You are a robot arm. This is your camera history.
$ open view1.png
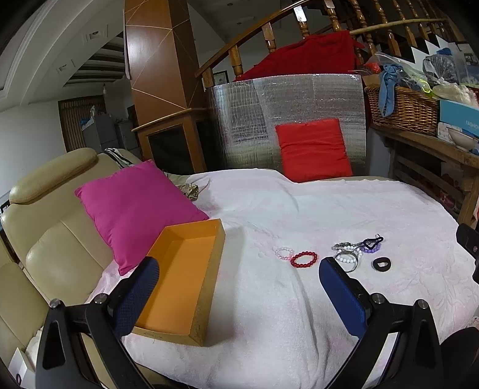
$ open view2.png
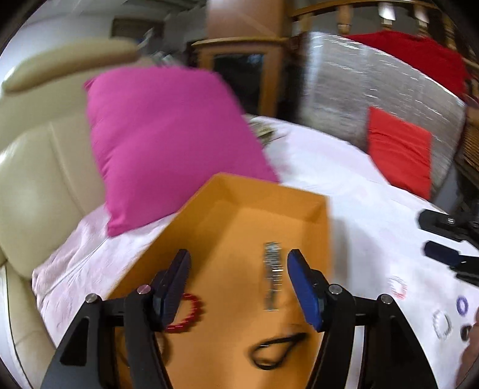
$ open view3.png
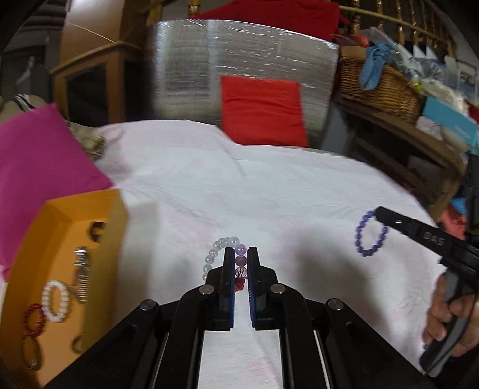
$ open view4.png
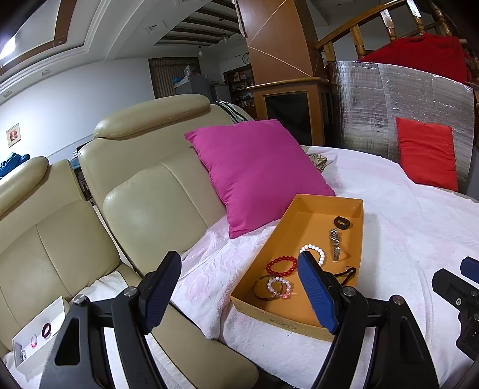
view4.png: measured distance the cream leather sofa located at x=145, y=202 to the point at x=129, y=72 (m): 4.123
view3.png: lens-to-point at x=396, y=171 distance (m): 0.735
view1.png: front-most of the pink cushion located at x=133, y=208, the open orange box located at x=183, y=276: open orange box
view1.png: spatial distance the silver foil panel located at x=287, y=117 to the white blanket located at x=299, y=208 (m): 0.702
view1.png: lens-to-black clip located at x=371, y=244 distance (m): 0.396
